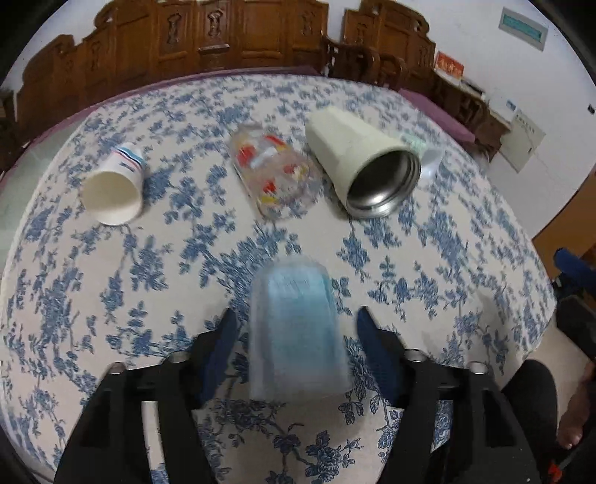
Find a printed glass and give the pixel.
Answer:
[275, 174]

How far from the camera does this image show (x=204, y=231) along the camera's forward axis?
20.3 cm

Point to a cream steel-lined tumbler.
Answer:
(365,164)

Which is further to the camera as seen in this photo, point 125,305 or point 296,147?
point 296,147

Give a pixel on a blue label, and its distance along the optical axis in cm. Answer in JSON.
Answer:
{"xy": [298, 331], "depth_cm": 11.1}

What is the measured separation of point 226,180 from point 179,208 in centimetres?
6.3

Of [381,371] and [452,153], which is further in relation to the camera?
[452,153]

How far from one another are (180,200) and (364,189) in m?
0.200

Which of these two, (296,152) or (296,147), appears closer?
(296,152)

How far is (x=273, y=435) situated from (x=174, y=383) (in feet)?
0.355

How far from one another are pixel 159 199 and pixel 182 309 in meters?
0.133

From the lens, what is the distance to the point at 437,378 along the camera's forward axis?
0.204ft

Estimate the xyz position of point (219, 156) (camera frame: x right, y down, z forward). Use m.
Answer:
(-0.101, -0.125, 0.265)

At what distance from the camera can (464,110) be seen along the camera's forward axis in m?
0.888

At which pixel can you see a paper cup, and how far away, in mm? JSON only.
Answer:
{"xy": [115, 185], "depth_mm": 163}

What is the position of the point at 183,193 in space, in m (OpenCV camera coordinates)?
(-0.127, -0.067, 0.226)

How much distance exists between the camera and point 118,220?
189 millimetres

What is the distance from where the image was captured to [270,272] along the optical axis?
0.136 m

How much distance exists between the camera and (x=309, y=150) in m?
0.292

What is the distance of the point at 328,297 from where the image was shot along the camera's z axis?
4.88 inches

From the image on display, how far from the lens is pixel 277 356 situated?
104 mm
